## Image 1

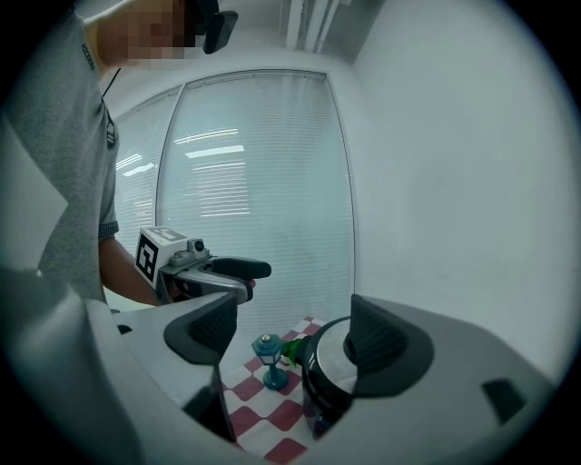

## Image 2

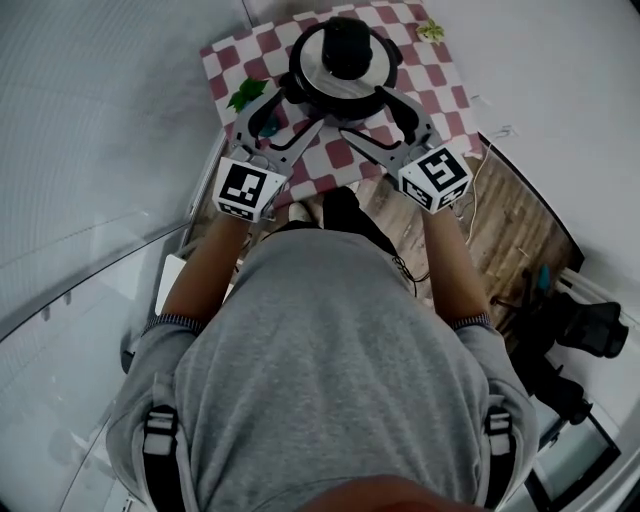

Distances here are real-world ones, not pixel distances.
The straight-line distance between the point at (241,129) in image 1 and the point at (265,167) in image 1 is 0.279 m.
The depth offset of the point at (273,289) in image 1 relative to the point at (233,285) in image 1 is 0.514 m.
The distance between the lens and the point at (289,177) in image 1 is 0.650 m.
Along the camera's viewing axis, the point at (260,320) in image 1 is 0.632 m out.
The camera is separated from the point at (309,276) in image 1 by 0.659 m.
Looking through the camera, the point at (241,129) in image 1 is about 0.628 m away.
